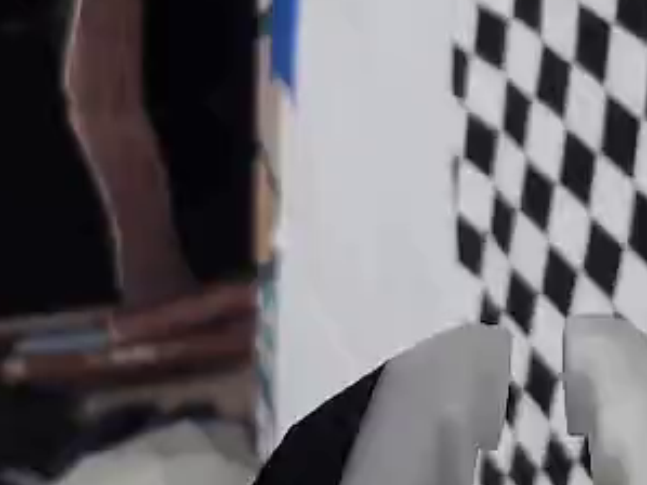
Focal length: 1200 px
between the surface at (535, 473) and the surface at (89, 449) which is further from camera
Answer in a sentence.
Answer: Looking at the surface at (535, 473) and the surface at (89, 449), the one further back is the surface at (89, 449).
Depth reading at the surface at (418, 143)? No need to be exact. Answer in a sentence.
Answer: The photo places the surface at (418, 143) at a depth of 457 mm.
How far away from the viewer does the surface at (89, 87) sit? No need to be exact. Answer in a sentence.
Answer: In this image, the depth of the surface at (89, 87) is roughly 827 mm.
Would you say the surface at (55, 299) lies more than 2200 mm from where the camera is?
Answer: no
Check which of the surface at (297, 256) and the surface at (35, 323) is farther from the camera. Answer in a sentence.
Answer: For the surface at (297, 256) versus the surface at (35, 323), the deeper object is the surface at (35, 323).
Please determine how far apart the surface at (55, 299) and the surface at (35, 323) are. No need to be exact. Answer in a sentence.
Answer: The direct distance between the surface at (55, 299) and the surface at (35, 323) works out to 40 mm.
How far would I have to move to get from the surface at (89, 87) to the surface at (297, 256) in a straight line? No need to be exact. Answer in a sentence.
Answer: Taking depth into account, the surface at (89, 87) and the surface at (297, 256) are 266 mm apart.
